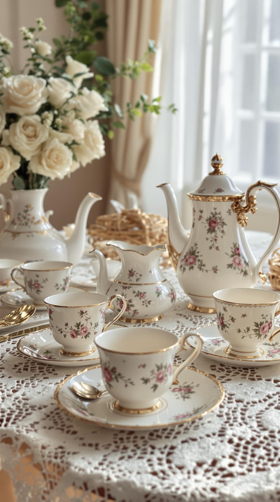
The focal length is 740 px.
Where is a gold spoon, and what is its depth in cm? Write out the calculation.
Position in the image: (87, 390)
Edge pixels: (72, 386), (101, 394)
Span in pixels = √((101 − 72)² + (394 − 386)²) = 30 px
Real span ≈ 2.8 cm
Depth = focal length × real span / span in pixels = 740 × 2.8 / 30 = 69.1 cm
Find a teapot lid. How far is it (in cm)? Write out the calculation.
Position in the image: (216, 184)
Edge pixels: (199, 200), (226, 174)
Span in pixels = √((226 − 199)² + (200 − 174)²) = 37 px
Real span ≈ 4.9 cm
Depth = focal length × real span / span in pixels = 740 × 4.9 / 37 = 98.0 cm
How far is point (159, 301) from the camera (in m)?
0.925
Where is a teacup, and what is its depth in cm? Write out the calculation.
Position in the image: (141, 365)
Edge pixels: (107, 389), (190, 333)
Span in pixels = √((190 − 107)² + (389 − 333)²) = 100 px
Real span ≈ 8.9 cm
Depth = focal length × real span / span in pixels = 740 × 8.9 / 100 = 65.9 cm
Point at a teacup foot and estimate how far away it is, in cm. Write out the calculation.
Position in the image: (136, 411)
Edge pixels: (112, 409), (161, 407)
Span in pixels = √((161 − 112)² + (409 − 407)²) = 49 px
Real span ≈ 4.4 cm
Depth = focal length × real span / span in pixels = 740 × 4.4 / 49 = 66.4 cm
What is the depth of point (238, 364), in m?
0.780
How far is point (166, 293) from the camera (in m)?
0.938
